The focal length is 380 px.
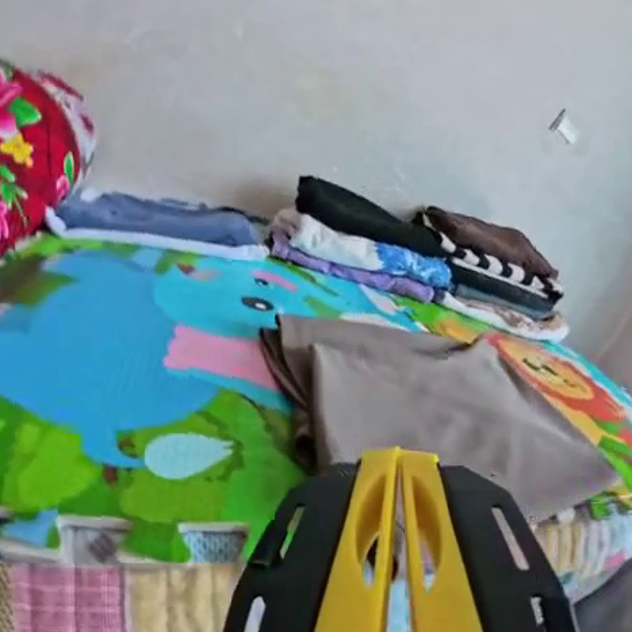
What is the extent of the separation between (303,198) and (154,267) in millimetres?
406

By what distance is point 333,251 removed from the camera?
90.6 cm

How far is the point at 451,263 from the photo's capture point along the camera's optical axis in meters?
0.999

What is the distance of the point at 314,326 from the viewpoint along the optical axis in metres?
0.510

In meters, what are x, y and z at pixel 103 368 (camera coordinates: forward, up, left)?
(0.366, -0.038, 0.217)

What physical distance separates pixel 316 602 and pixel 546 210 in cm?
172.7

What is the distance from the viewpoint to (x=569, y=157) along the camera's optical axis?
4.310ft

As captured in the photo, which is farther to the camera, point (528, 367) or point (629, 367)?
point (629, 367)

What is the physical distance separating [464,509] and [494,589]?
0.082 feet

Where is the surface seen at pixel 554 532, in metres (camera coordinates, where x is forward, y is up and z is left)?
(0.335, -0.245, -0.280)

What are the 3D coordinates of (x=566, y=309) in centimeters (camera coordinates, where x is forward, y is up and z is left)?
(168.1, 10.9, -124.0)

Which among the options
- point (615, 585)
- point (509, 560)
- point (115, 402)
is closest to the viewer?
point (509, 560)

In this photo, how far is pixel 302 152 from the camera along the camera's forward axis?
1200 mm

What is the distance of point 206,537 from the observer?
0.245 meters

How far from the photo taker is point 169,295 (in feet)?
1.862

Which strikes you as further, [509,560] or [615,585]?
[615,585]

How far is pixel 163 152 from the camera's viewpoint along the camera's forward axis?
1.112m

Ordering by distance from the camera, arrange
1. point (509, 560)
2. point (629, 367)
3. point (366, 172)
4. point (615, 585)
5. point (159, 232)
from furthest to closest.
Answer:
point (629, 367) > point (366, 172) > point (159, 232) > point (615, 585) > point (509, 560)

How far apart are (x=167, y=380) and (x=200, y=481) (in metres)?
0.132

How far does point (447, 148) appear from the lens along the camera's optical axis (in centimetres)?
125.9

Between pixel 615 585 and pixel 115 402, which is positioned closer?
pixel 115 402

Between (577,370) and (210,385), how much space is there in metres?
1.047

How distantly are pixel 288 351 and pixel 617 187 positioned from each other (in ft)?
5.852
